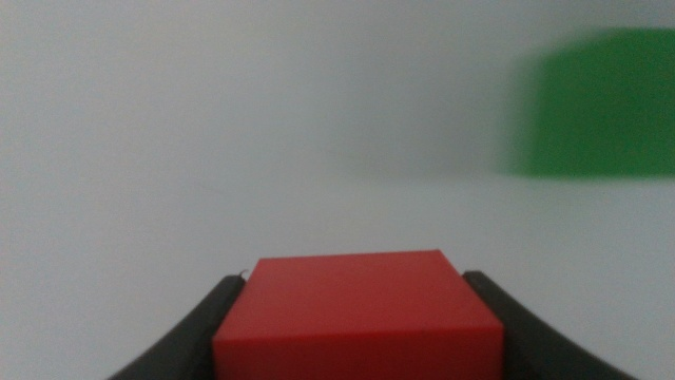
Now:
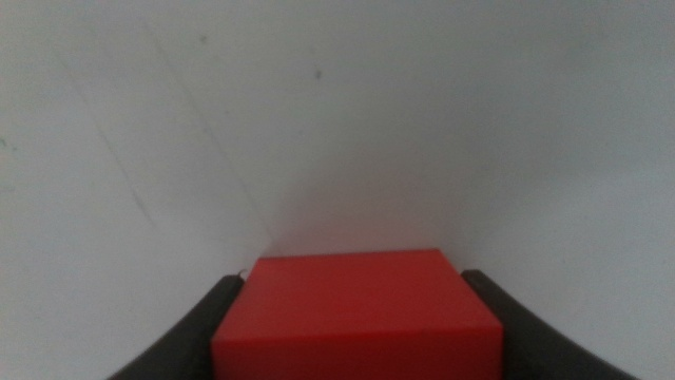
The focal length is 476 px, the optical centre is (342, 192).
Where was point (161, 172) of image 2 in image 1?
out of view
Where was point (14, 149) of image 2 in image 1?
out of view
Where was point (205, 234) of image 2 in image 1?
out of view
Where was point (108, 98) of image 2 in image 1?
out of view
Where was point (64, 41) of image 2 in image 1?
out of view
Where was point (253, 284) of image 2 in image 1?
on the gripper
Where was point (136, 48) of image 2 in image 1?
out of view
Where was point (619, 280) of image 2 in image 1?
out of view
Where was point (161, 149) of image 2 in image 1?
out of view
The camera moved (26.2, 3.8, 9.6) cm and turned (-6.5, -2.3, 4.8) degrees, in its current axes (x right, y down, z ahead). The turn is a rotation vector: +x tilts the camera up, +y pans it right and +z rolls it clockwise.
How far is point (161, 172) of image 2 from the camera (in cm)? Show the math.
Same point in image 1: out of view, so can't triangulate
Depth by eye ≈ 12.7 cm
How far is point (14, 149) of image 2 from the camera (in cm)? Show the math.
Same point in image 1: out of view, so can't triangulate
Depth by eye ≈ 12.5 cm
